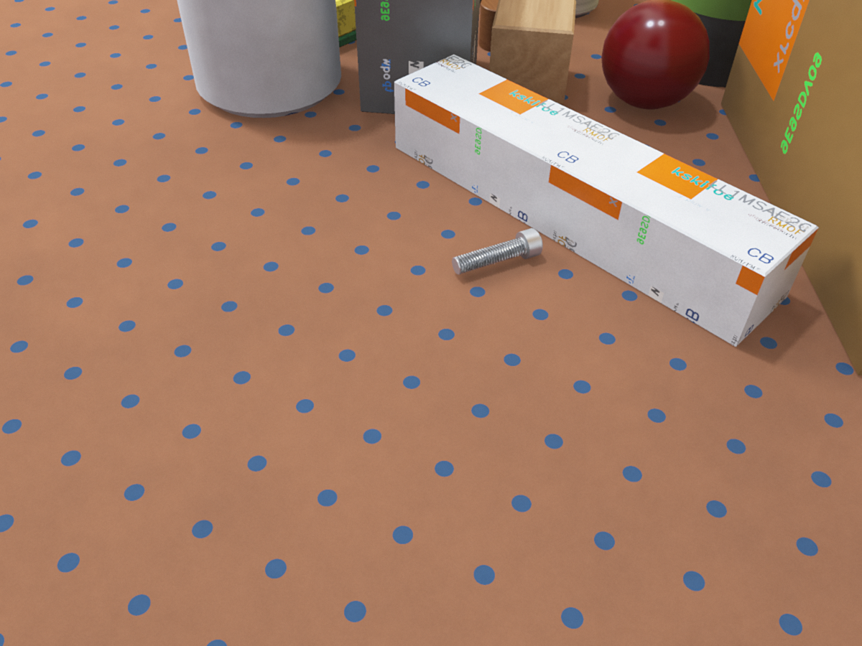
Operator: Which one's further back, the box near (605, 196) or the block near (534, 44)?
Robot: The block.
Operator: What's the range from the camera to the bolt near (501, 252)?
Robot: 33.9 cm.
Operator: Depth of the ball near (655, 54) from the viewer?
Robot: 40.1 cm.
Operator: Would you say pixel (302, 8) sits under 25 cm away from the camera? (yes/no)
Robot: No.
